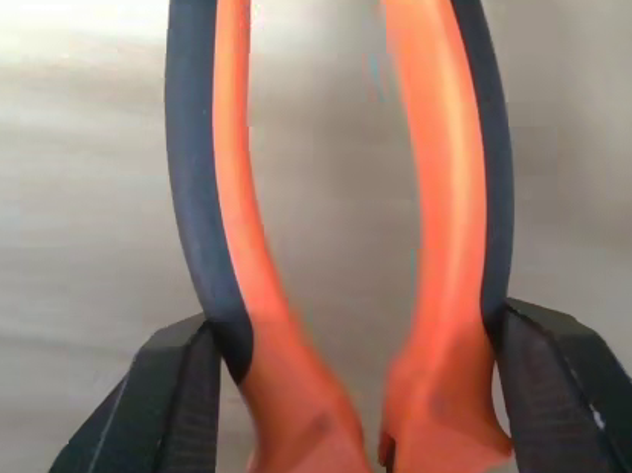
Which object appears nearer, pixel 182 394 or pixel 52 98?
pixel 182 394

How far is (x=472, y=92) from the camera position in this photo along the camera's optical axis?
0.088 m

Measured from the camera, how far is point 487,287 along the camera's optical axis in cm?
8.8

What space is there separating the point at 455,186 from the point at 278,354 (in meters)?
0.035

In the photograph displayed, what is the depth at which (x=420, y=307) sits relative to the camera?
0.091m

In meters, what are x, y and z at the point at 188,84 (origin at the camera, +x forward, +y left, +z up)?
(0.084, 0.018, 0.021)

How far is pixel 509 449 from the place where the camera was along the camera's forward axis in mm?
92

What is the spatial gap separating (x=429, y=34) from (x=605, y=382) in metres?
0.053

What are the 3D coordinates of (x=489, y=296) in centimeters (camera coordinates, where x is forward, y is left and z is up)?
(8.8, -2.5, -0.9)

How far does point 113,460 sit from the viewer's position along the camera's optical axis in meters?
0.064

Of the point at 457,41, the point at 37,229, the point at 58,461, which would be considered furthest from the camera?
the point at 37,229

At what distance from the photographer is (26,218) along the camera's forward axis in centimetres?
14.4

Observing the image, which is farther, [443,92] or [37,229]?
[37,229]

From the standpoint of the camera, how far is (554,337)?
0.077m

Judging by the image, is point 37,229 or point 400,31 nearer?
point 400,31

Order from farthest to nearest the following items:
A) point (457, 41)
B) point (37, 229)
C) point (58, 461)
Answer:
point (37, 229)
point (457, 41)
point (58, 461)

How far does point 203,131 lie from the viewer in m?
0.083

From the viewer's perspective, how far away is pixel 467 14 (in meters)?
0.089

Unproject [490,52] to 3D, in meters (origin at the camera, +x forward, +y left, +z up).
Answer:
(0.090, -0.026, 0.027)

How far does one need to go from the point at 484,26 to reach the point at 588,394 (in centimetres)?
5.4
